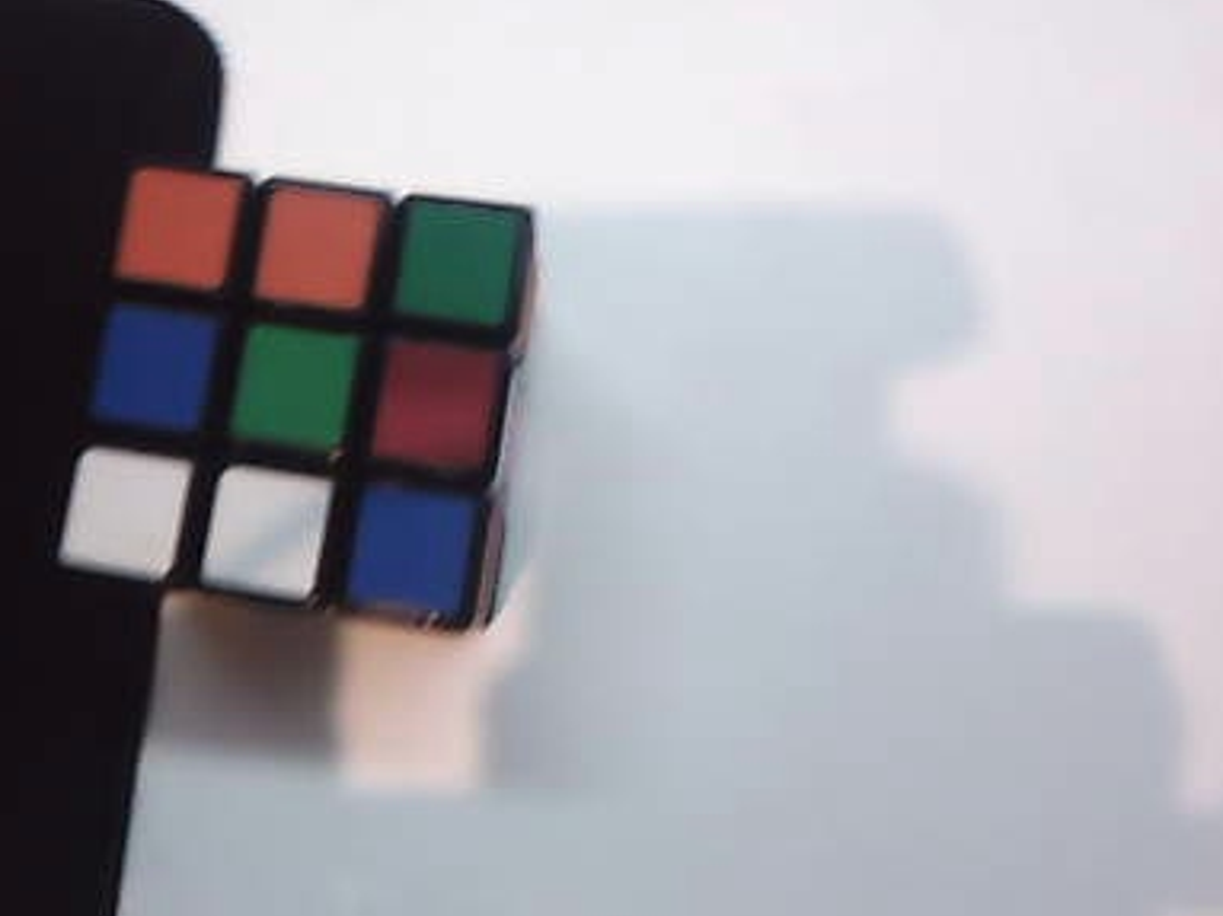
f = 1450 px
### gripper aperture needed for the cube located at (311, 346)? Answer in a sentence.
To grasp the cube located at (311, 346), the gripper must open about 0.055 meters.

